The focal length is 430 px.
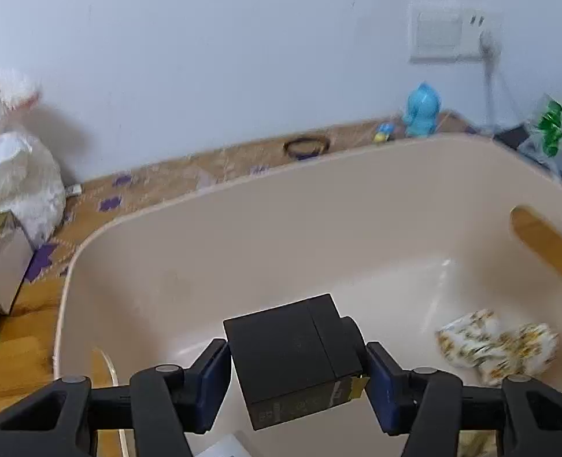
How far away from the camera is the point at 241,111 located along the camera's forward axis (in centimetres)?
57.6

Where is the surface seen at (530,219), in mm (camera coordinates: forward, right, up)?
(272, 178, 8)

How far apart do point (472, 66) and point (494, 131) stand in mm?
125

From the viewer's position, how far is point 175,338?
30.5cm

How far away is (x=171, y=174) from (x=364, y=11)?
1.127 ft

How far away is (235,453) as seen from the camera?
0.744 feet

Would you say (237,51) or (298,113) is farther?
(298,113)

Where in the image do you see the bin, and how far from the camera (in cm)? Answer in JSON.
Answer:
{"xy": [240, 240], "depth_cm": 29.0}

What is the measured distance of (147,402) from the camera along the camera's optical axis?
8.5 centimetres

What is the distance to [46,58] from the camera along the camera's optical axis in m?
0.45

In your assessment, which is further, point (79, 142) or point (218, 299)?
point (79, 142)

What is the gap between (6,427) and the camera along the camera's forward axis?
0.07 metres

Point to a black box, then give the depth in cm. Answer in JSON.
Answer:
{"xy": [295, 358], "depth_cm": 13.0}

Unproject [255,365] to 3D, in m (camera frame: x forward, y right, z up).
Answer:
(0.129, -0.008, -0.042)

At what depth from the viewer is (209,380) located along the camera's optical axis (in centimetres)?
11.2

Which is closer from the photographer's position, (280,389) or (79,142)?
(280,389)

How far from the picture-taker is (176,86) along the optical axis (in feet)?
1.74

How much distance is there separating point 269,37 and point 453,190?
337mm

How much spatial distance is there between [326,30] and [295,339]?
508 millimetres
